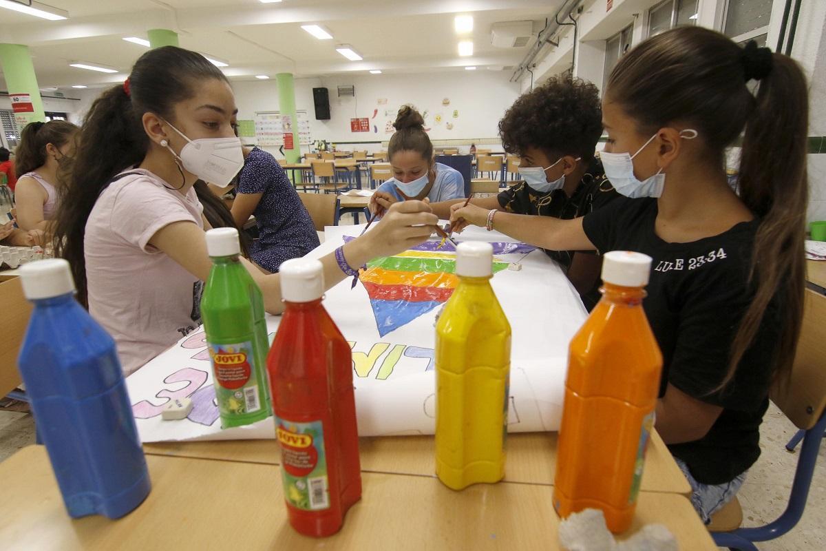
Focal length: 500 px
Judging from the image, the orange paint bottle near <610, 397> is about 20 centimetres long.
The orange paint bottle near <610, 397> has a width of 6 centimetres.
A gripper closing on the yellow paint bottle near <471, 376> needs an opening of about 6 centimetres.
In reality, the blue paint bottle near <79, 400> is 7 centimetres wide.
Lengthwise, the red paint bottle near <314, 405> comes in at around 20 centimetres.
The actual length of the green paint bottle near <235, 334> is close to 18 centimetres.
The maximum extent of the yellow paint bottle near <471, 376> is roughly 19 centimetres.
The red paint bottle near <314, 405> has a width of 6 centimetres.
